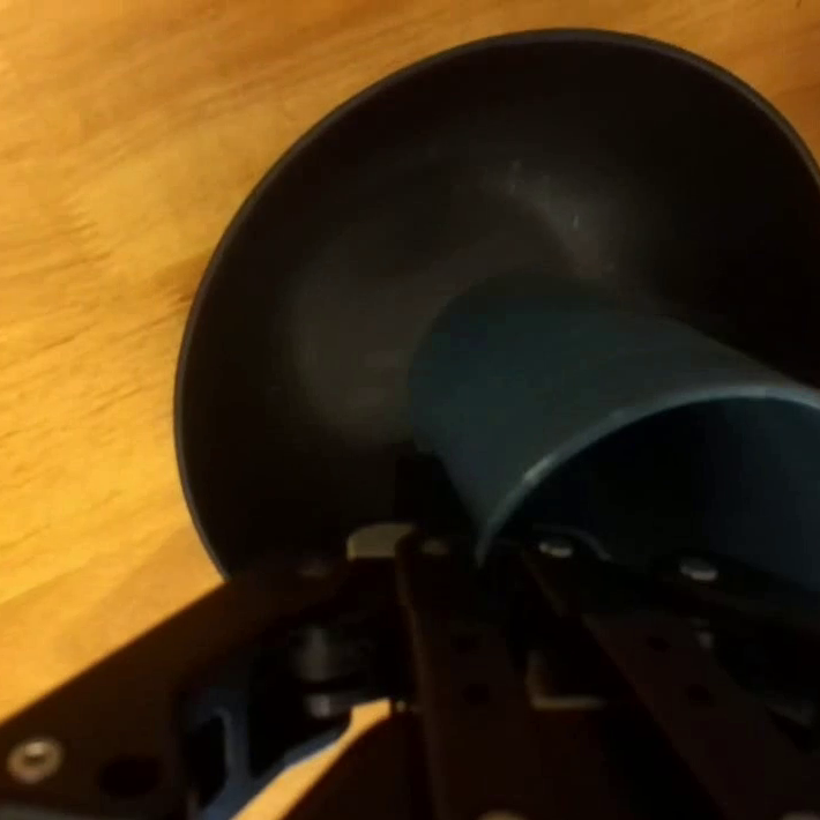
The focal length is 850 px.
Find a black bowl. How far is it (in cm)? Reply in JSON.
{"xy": [558, 157], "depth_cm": 23.1}
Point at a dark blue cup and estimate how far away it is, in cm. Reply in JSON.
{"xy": [558, 446], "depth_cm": 12.9}
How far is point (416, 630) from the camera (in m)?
0.10
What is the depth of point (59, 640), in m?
0.29
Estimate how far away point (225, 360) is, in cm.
21.3
